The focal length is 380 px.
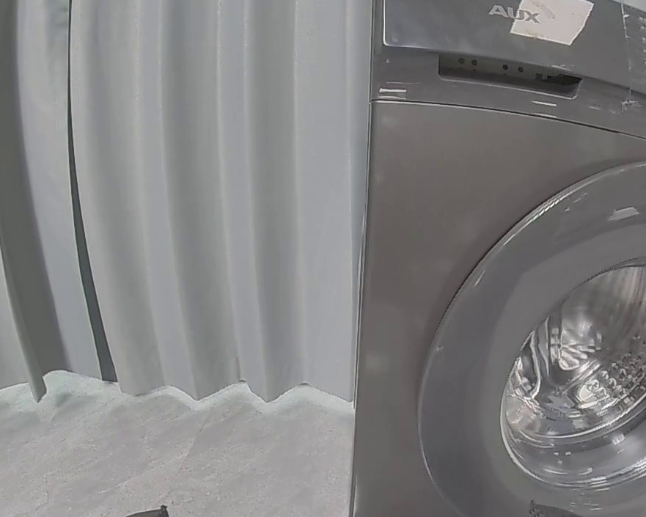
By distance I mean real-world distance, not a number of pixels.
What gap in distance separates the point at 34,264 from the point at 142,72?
0.602 metres

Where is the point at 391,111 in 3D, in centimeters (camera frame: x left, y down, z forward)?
(-5.4, -12.0, 30.1)

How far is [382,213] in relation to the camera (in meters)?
0.325

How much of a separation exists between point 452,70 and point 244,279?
76.7 cm

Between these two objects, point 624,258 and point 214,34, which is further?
point 214,34

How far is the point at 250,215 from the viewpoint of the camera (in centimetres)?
90.6

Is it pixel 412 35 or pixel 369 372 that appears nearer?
pixel 412 35

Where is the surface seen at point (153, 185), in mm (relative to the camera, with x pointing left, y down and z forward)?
(410, -186, 895)

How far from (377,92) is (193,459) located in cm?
87.2

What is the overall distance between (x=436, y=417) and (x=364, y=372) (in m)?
0.084

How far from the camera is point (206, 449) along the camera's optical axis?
0.844 metres

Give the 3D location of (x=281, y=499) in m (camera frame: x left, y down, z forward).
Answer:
(0.094, 0.504, 0.704)

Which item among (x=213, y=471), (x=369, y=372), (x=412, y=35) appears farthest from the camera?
(x=213, y=471)

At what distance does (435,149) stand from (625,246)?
0.626ft

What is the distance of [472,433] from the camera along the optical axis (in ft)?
1.115

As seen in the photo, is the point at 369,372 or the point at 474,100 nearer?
the point at 474,100

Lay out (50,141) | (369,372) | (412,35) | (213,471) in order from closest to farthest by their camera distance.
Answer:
(412,35)
(369,372)
(213,471)
(50,141)

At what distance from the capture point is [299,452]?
2.778 feet

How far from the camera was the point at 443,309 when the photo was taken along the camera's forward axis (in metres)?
0.339

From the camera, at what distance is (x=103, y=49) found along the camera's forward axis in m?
0.814

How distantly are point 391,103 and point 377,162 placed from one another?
0.160 ft

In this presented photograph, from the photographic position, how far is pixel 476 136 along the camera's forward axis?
0.296 meters

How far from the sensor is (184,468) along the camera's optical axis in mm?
779
